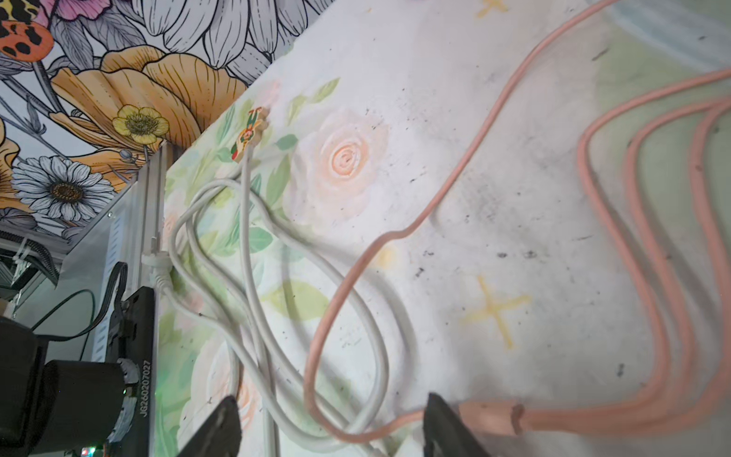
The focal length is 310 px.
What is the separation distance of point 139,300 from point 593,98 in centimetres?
38.6

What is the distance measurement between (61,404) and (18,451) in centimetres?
3.2

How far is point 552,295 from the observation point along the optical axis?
14.6cm

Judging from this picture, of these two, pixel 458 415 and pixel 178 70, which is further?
pixel 178 70

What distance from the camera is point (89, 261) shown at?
0.419 meters

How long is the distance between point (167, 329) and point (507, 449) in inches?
10.96

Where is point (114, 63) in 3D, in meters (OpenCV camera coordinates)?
(-0.291, -0.178, 0.331)

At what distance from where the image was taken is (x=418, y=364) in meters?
0.161

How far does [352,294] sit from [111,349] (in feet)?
0.926

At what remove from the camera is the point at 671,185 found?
5.57 inches

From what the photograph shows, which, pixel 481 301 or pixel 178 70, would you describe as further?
pixel 178 70

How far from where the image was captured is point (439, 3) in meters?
0.242

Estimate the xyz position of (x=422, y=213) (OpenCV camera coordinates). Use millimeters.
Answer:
(32, -8, 189)

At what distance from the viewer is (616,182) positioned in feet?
0.494

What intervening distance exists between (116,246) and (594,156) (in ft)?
1.623

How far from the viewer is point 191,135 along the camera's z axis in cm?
42.9

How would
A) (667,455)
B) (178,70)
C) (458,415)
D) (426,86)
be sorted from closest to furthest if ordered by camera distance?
(667,455) < (458,415) < (426,86) < (178,70)

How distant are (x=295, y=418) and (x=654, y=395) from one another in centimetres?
16.3

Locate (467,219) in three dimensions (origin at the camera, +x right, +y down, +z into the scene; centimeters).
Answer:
(5.3, -0.4, 17.5)

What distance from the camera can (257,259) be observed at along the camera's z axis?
24.4 cm

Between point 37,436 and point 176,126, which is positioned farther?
point 176,126

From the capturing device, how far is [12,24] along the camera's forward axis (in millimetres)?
275

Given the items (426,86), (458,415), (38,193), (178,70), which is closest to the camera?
(458,415)
